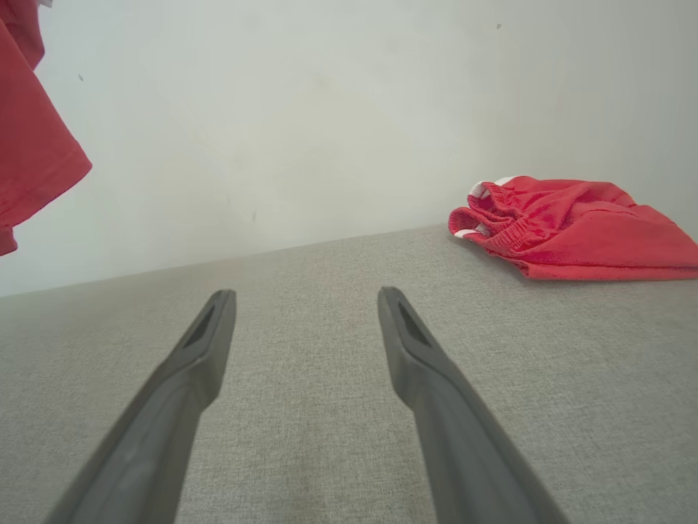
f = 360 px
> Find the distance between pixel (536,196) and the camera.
roughly 36.7 centimetres
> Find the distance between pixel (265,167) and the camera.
roughly 55.1 centimetres
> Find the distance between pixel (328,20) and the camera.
roughly 47.9 centimetres
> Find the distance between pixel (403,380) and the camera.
roughly 8.8 centimetres
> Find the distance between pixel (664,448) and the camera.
roughly 17.0 centimetres
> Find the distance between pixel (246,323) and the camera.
roughly 29.5 centimetres
